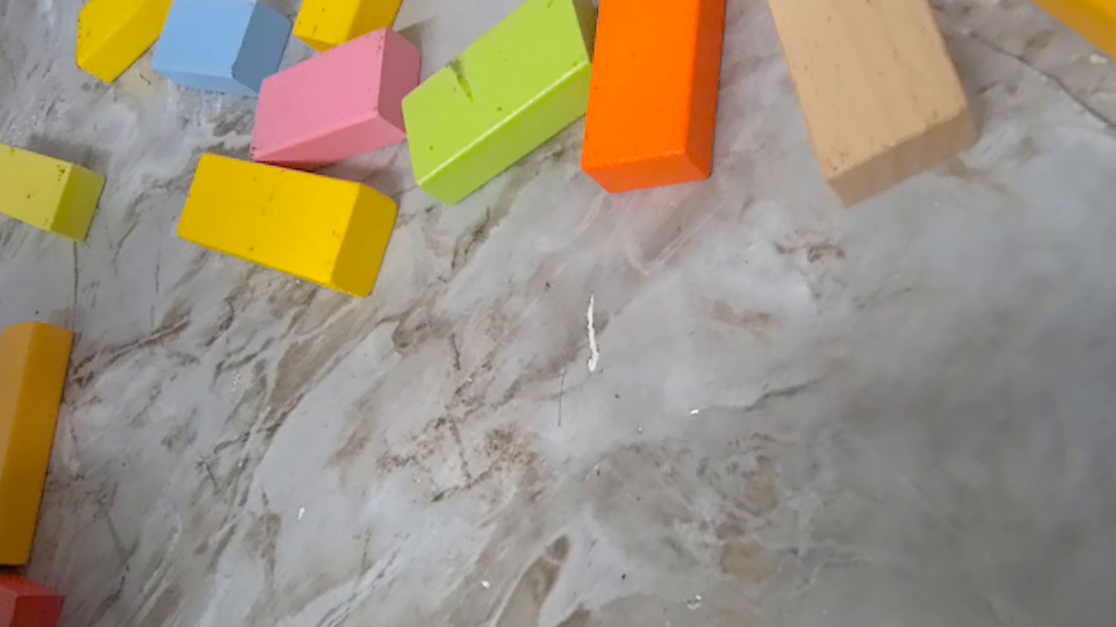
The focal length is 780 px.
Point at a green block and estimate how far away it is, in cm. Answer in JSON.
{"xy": [510, 94], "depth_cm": 20.5}
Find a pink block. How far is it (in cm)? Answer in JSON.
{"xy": [332, 103], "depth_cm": 24.2}
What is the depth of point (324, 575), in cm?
22.7
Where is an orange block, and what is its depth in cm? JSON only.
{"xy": [657, 50], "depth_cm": 18.4}
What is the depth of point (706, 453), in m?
0.174
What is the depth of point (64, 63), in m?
0.383
